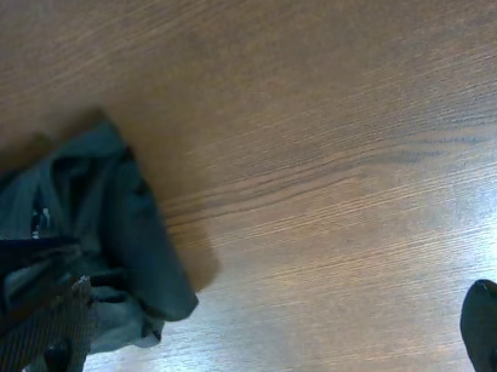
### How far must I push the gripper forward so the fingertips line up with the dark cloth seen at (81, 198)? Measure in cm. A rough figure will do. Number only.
24

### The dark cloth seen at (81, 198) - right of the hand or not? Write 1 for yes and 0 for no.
0

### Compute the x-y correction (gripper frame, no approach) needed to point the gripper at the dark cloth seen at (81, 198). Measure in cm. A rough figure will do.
left 18 / down 12

